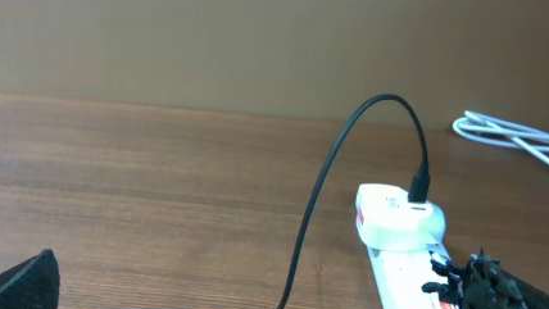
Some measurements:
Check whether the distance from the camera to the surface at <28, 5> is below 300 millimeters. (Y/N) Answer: N
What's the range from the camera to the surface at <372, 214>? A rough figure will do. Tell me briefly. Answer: About 354 millimeters from the camera.
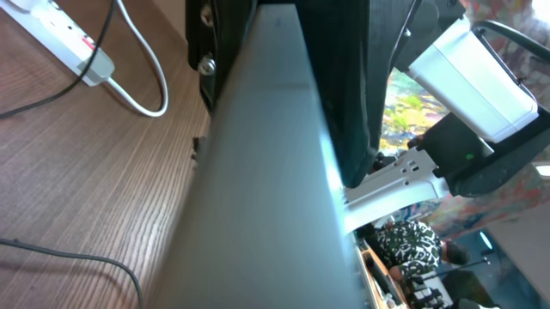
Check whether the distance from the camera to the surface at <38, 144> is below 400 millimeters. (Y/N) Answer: Y
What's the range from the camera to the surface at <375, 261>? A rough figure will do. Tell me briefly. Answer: About 1610 millimeters from the camera.
